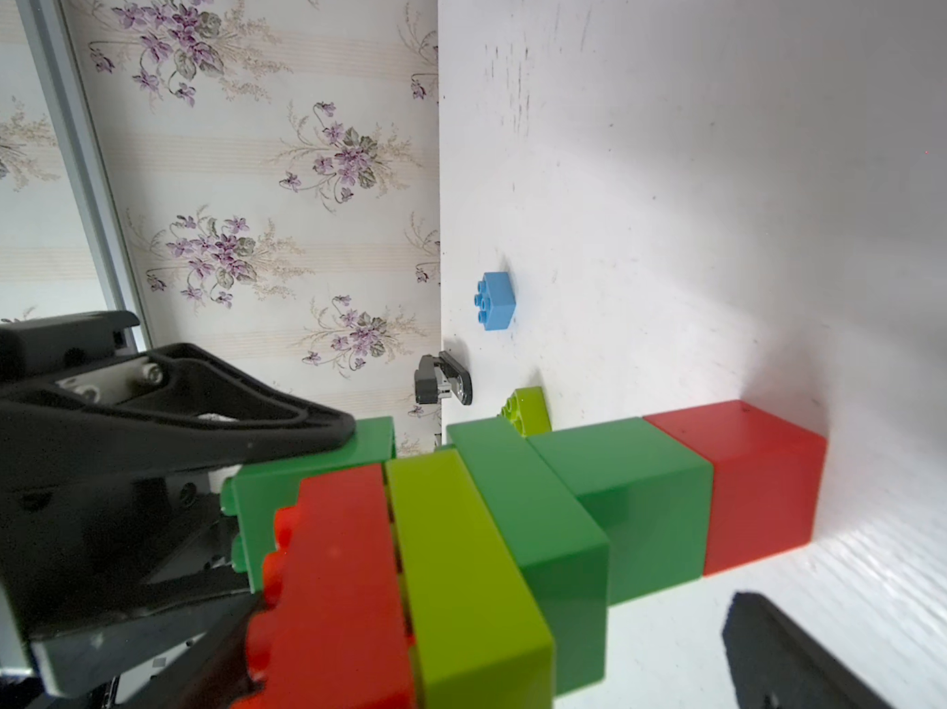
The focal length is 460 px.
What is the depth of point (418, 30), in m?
0.577
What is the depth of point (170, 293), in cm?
60.3
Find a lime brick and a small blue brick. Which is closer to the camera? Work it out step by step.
Lime brick: pixel (479, 626), depth: about 6.7 cm
Small blue brick: pixel (493, 300), depth: about 34.6 cm
Compare the depths: 6.7 < 34.6
Closer to the camera: lime brick
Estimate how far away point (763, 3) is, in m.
0.133
